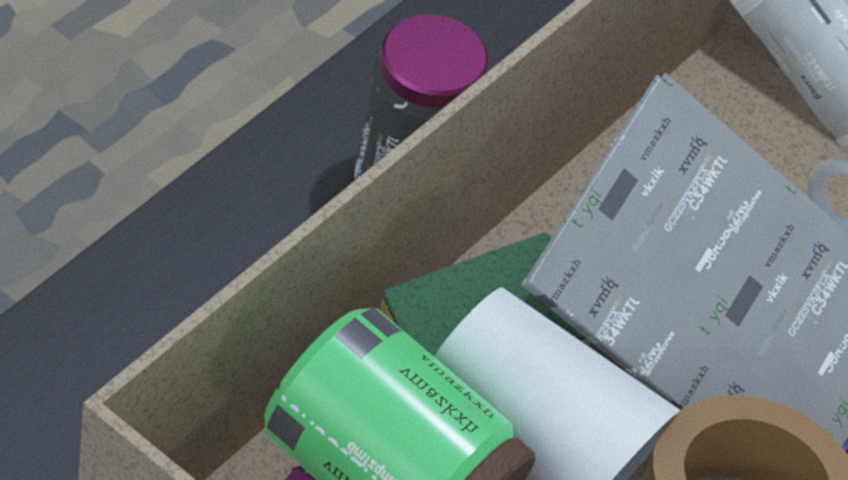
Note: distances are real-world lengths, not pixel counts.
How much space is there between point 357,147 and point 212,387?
0.286 m

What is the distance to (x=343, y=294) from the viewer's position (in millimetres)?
1393

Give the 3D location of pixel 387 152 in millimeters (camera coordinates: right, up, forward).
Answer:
(-21, 51, 1483)

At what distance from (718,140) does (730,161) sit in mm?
13

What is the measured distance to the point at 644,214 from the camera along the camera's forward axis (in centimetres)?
135.0

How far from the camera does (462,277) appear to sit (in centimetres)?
137.4

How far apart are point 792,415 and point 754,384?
0.066 meters

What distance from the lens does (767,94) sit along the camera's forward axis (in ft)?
5.361

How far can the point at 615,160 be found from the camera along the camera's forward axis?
134.5cm

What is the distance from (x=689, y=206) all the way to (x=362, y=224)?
6.94 inches

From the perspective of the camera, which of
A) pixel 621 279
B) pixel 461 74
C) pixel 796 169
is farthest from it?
pixel 796 169

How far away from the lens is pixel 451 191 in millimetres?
1433

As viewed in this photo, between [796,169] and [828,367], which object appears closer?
[828,367]

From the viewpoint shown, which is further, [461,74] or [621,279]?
[461,74]

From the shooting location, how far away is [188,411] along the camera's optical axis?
4.304ft

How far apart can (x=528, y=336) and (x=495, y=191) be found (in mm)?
220

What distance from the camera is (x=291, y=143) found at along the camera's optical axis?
1556 millimetres

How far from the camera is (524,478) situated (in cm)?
127.5

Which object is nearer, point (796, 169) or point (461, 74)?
point (461, 74)

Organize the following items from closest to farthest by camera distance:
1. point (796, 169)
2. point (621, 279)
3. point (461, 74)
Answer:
1. point (621, 279)
2. point (461, 74)
3. point (796, 169)

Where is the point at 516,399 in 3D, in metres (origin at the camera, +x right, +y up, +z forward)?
(0.047, -0.081, 1.278)

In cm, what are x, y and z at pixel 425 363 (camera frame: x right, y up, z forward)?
(0.1, -6.1, 125.0)

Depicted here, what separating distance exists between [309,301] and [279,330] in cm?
2.4
